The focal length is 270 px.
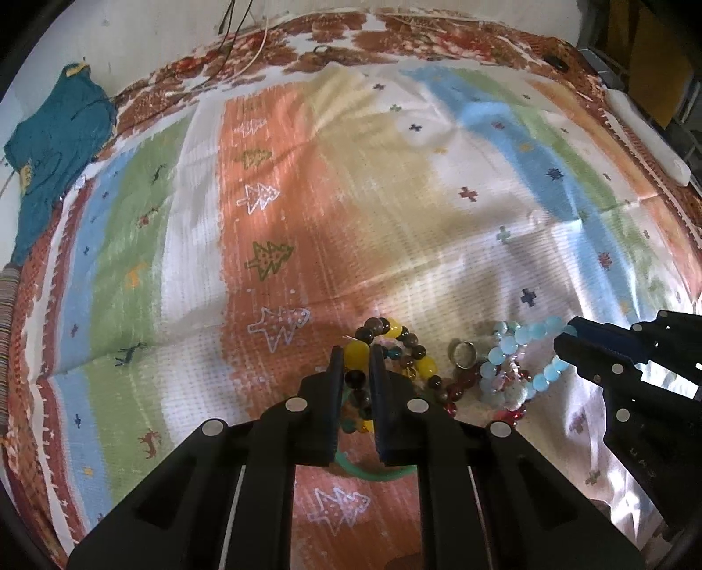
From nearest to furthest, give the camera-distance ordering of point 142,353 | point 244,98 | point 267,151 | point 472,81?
point 142,353, point 267,151, point 244,98, point 472,81

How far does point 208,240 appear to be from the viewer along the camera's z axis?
0.701 feet

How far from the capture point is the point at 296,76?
35.4 cm

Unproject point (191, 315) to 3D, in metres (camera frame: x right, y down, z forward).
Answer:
(-0.129, 0.021, 0.184)

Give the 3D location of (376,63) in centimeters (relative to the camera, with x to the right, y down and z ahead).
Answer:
(3.9, -43.1, 38.0)

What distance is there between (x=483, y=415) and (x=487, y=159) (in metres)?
0.255

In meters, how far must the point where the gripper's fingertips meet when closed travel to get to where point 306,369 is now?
0.054

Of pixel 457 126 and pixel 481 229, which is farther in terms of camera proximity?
pixel 457 126

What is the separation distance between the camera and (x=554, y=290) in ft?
0.610

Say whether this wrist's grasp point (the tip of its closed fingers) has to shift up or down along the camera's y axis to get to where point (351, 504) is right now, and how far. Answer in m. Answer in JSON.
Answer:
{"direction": "down", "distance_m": 0.104}

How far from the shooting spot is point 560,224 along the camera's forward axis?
8.09 inches

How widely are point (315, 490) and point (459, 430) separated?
0.127 m

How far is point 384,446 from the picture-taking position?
6.3 centimetres

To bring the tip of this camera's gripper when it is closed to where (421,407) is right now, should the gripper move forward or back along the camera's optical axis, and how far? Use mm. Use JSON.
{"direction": "back", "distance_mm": 56}

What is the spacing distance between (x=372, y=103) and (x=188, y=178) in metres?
0.249

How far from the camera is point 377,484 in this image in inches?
5.51

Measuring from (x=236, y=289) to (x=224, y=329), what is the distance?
0.039 meters

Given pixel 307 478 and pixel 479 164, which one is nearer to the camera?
pixel 307 478

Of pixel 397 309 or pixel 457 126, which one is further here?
pixel 457 126

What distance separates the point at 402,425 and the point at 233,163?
0.295 m

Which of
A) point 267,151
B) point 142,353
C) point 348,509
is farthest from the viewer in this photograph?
point 267,151

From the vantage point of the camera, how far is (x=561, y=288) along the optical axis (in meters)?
0.185

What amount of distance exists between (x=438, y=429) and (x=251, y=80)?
0.562 meters

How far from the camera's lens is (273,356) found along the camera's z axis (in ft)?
0.553

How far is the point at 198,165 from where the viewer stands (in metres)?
0.256

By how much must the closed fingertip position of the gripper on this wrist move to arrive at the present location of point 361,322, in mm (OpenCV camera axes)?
(4, -13, 47)

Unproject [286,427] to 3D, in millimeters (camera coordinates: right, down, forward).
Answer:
(-19, 37, 64)
